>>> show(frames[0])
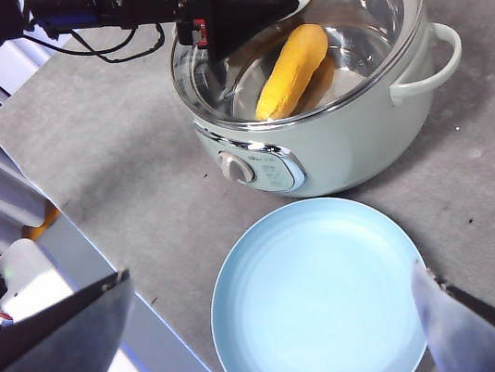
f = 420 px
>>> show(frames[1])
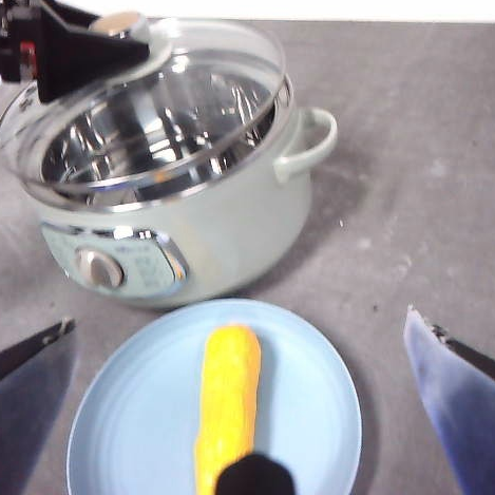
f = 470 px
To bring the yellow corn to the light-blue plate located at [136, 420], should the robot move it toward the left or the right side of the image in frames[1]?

left

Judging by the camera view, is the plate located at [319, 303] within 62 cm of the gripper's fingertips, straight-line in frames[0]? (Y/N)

Y

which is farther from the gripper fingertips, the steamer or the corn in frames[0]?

the corn

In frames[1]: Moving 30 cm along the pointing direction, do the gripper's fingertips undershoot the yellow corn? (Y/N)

N

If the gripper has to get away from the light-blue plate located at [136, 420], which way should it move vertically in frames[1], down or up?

up

